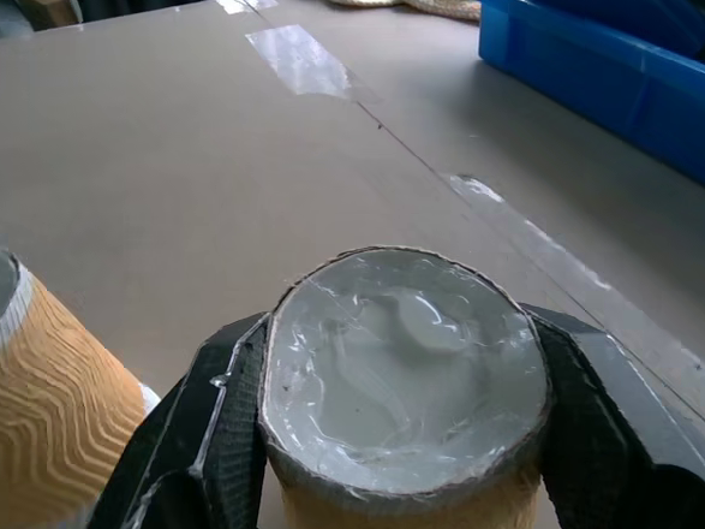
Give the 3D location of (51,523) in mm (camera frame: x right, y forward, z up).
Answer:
(-86, 132, -74)

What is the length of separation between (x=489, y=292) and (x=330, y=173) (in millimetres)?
216

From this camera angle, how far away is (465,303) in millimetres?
94

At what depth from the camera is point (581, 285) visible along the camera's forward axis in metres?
0.223

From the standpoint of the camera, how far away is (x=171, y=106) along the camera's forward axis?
0.379 metres

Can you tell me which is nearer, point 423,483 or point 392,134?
point 423,483

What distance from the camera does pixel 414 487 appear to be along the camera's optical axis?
0.069 m

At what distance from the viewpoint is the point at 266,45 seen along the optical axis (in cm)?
47.1

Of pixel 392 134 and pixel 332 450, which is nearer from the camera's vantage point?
pixel 332 450

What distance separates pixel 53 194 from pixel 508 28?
0.346m

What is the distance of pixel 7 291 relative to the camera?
115 mm

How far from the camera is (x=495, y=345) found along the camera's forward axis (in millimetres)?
86

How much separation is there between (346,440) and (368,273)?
0.119 feet

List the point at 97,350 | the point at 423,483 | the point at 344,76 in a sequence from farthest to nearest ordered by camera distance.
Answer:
the point at 344,76
the point at 97,350
the point at 423,483

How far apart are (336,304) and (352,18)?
50.2cm

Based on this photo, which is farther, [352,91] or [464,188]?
[352,91]

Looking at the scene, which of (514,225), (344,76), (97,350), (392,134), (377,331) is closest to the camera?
(377,331)

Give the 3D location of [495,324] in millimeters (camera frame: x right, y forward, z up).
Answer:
(27, 89, -11)

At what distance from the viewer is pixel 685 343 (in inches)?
7.80

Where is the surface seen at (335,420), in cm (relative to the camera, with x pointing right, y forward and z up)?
(-0.3, 8.1, -2.7)

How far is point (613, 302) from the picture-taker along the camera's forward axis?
214 millimetres
